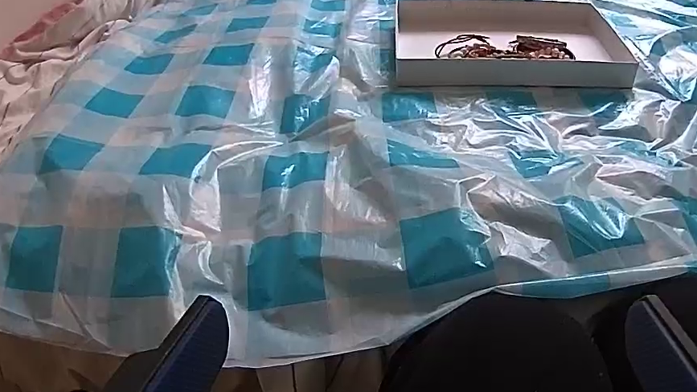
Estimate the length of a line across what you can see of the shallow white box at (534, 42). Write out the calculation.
True size ~ 30.5 cm
Opposite edges: (395, 41), (625, 43)
Size in the image = sqrt((625 - 395)**2 + (43 - 41)**2) = 230 px
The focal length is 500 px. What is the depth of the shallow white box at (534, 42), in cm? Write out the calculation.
Distance = focal length * true size / size in the image = 500 * 30.5 / 230 = 66.3 cm
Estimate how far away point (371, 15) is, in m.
0.706
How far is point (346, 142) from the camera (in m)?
0.443
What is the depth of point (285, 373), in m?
0.297
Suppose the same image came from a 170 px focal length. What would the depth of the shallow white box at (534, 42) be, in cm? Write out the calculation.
Distance = focal length * true size / size in the image = 170 * 30.5 / 230 = 22.5 cm
